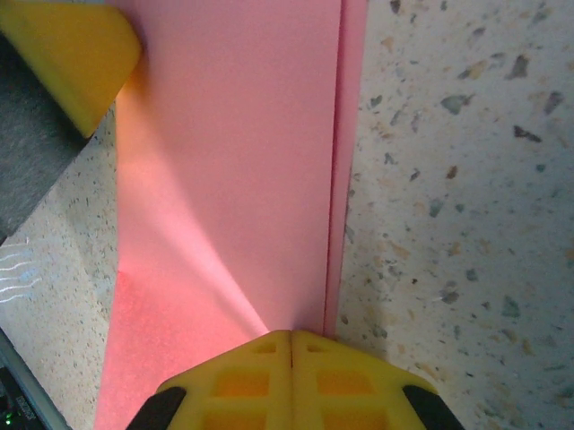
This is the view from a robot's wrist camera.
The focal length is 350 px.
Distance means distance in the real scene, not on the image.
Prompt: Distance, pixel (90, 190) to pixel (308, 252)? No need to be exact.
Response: 13 cm

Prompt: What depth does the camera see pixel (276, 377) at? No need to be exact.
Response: 7 cm

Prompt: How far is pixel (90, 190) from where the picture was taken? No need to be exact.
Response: 17 cm

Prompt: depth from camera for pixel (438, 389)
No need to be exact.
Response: 7 cm

